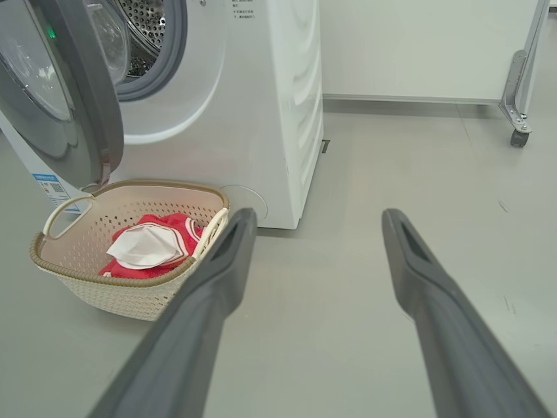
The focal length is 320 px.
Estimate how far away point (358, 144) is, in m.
0.98
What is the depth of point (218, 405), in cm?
44.1
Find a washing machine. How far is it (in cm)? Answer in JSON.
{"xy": [199, 68], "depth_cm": 48.4}
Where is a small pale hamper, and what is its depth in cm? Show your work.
Position in the image: (68, 255)
Edge pixels: (82, 298), (166, 182)
Size in pixels = √((166 − 82)² + (298 − 182)²) = 143 px
Physical size ≈ 23.9 cm
Distance = focal length × physical size / size in pixels = 320 × 23.9 / 143 = 53.5 cm
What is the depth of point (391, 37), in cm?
92.3
